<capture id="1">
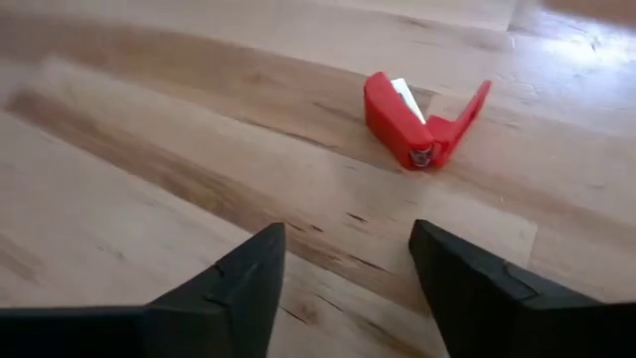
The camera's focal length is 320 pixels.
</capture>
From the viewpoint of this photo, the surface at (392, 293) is 9.9 cm away.
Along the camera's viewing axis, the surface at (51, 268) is 11.4 cm out.
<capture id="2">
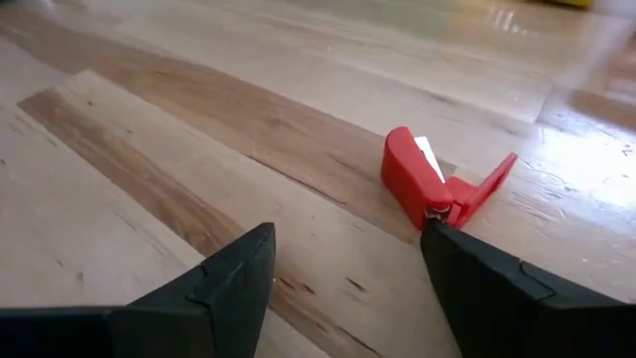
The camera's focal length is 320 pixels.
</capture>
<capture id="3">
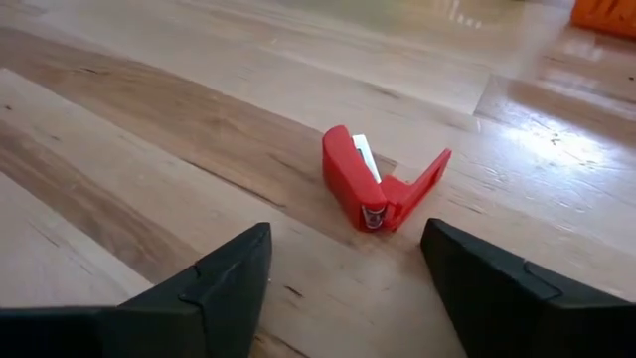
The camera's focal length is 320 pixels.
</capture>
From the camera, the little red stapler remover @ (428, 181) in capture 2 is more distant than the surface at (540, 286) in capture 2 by 3.8 cm.
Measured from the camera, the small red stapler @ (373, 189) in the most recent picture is 10.1 cm away.
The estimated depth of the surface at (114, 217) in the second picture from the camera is 11.6 cm.
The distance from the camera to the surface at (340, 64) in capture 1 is 13.9 cm.
